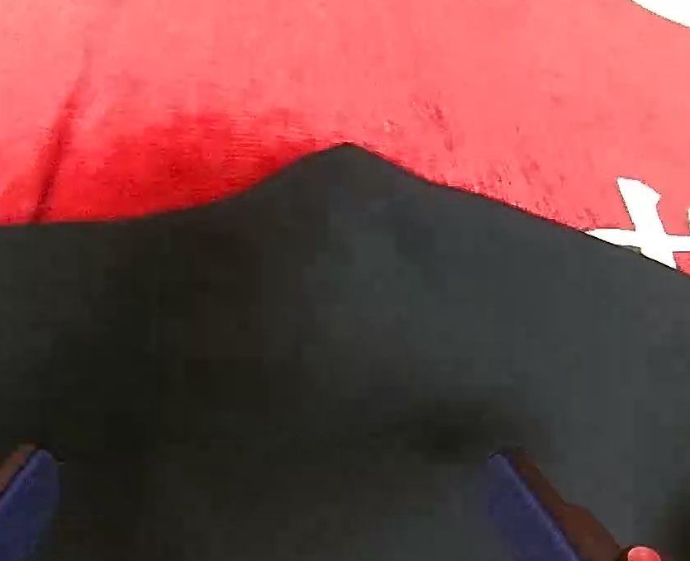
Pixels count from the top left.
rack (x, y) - not in view
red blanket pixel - (264, 52)
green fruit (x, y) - can't see any green fruit
